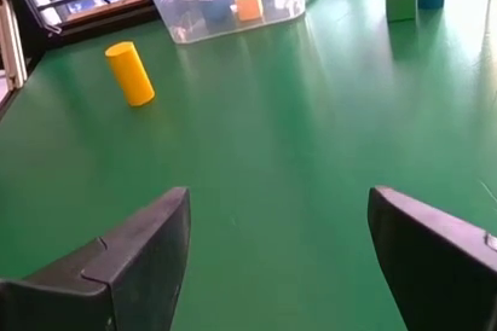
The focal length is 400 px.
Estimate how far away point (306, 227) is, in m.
0.25
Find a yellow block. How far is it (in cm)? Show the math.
Location: (122, 56)
Edges: (117, 45), (143, 103)
Size in pixels = √((143 - 117)² + (103 - 45)²) = 64 px
Real size ≈ 6.6 cm
Depth = focal length × real size / size in pixels = 400 × 6.6 / 64 = 41.2 cm
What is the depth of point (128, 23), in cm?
64.0
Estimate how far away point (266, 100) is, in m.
0.38
